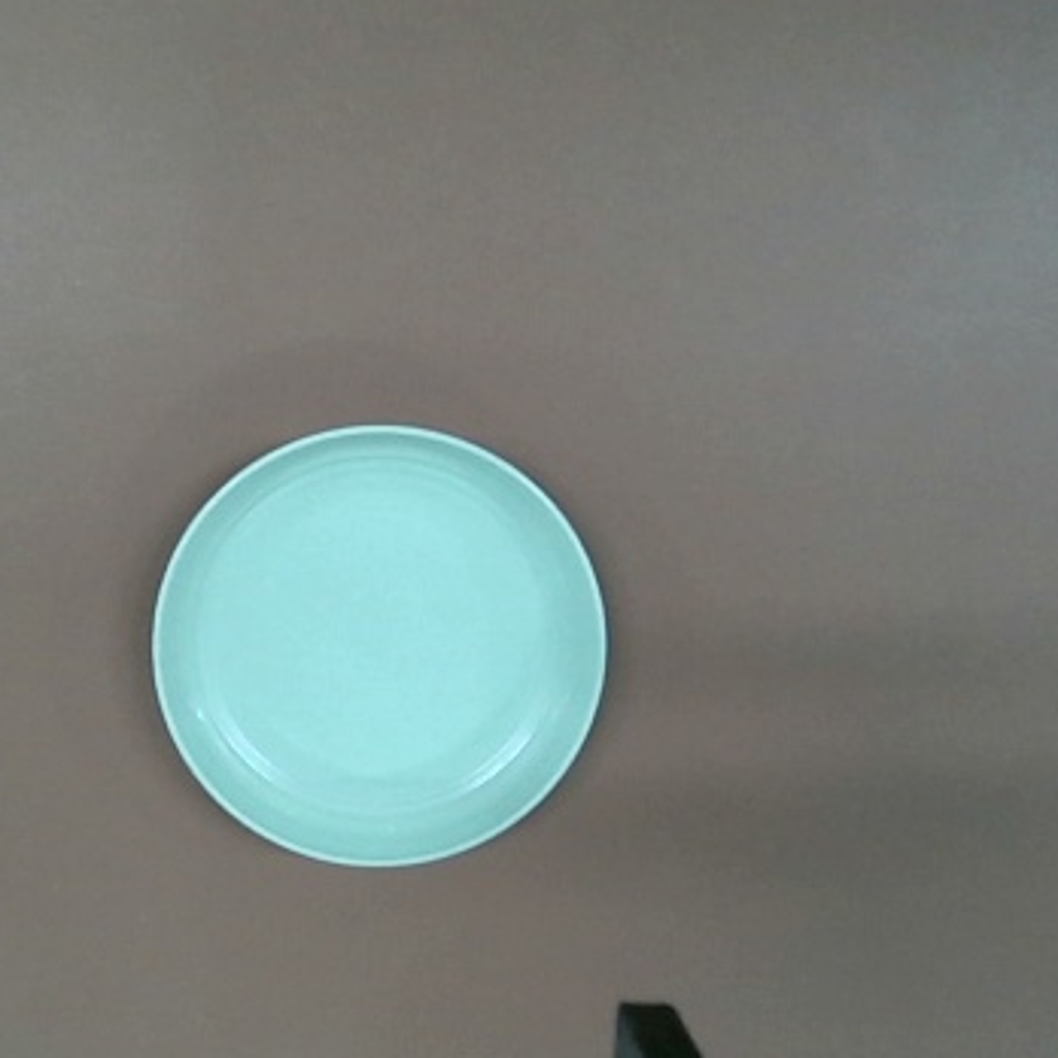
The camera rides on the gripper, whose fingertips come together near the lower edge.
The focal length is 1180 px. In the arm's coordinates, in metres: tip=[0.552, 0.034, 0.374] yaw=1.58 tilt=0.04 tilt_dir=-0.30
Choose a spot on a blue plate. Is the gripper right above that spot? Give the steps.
Blue plate: at (381, 624)
Spot straight below the gripper: (335, 604)
Error right in the picture ~ 0.021 m
Error up in the picture ~ -0.009 m
Picture right, in the arm's axes = (cos(yaw), sin(yaw)) = (cos(1.58), sin(1.58)) = (-0.009, 1.000)
Picture up, in the arm's axes = (-sin(yaw), cos(yaw)) = (-1.000, -0.009)
Move = error right * picture right + error up * picture up = 0.021 * (-0.009, 1.000) + (-0.009) * (-1.000, -0.009) = (0.009, 0.021) m
New position = tip + move = (0.552, 0.034) + (0.009, 0.021) = (0.561, 0.055) m
Length of the move = sqrt(0.009**2 + 0.021**2) = 0.023 m
Lined up (within 0.02 m)? 0.023 >= 0.02, so no
